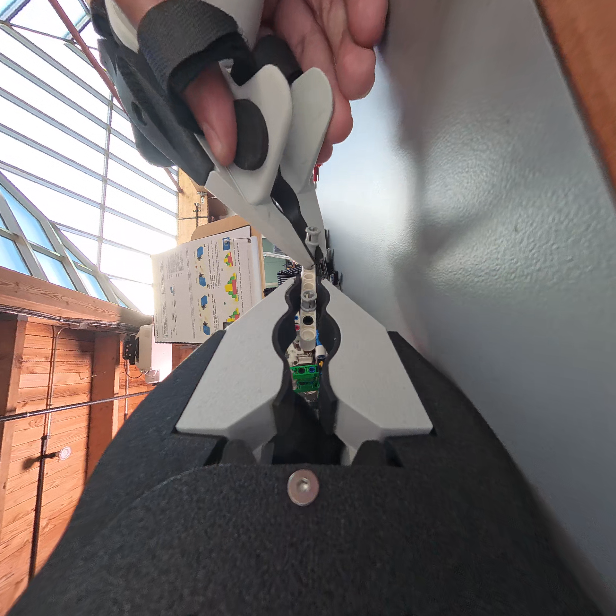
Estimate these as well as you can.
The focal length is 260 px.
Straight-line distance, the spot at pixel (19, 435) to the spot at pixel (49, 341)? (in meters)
0.928 meters
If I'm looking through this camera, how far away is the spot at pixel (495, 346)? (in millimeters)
61 millimeters
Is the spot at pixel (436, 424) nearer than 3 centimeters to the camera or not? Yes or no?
no
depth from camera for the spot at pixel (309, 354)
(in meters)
0.215 meters
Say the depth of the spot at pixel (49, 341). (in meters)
2.819 meters
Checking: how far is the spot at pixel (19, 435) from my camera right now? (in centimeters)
240.8 centimeters
